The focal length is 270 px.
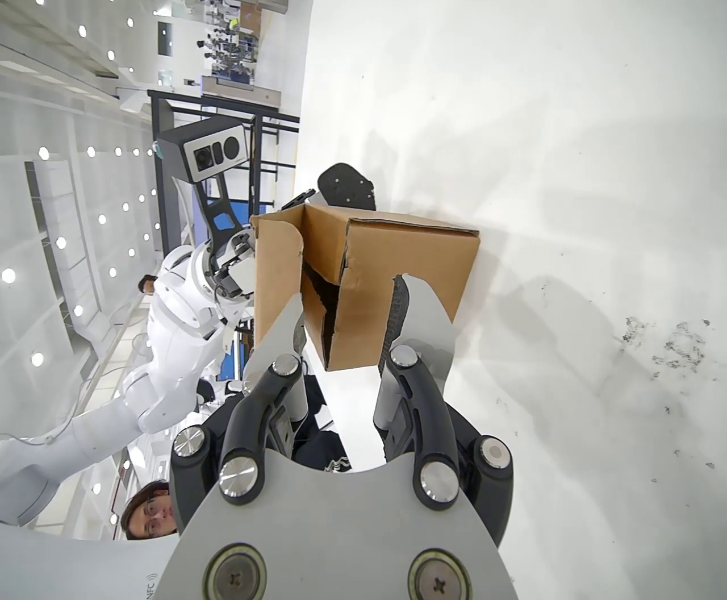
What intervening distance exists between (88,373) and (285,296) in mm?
5833

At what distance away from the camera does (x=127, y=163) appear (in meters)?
4.852

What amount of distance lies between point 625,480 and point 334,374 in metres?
0.318

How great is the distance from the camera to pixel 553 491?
11.4 centimetres

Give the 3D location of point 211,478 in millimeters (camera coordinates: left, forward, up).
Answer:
(34, 68, -45)

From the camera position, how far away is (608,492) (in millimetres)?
94

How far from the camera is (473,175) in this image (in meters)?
0.153

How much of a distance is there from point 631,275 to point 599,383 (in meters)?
0.043

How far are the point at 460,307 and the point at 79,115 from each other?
615.3 centimetres

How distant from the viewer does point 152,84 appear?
434.3 cm

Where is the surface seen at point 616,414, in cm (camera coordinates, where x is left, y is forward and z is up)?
(-9.9, 9.3, -4.3)

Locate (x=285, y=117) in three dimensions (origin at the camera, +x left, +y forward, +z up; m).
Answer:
(0.272, 1.157, 0.776)

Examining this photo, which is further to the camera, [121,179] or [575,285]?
[121,179]

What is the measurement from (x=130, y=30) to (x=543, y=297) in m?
6.796

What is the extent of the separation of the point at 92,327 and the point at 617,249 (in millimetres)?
5927

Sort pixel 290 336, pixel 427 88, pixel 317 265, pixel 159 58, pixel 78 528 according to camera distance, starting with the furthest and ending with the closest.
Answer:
1. pixel 159 58
2. pixel 78 528
3. pixel 427 88
4. pixel 317 265
5. pixel 290 336

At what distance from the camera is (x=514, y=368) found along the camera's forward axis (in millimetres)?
133

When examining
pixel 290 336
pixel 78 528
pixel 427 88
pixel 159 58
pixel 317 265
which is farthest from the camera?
pixel 159 58

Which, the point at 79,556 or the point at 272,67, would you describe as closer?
the point at 79,556

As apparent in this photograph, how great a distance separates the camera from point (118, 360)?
4448 mm

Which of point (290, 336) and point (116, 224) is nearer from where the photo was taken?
point (290, 336)

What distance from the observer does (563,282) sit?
0.364 ft

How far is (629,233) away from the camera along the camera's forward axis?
0.088 meters
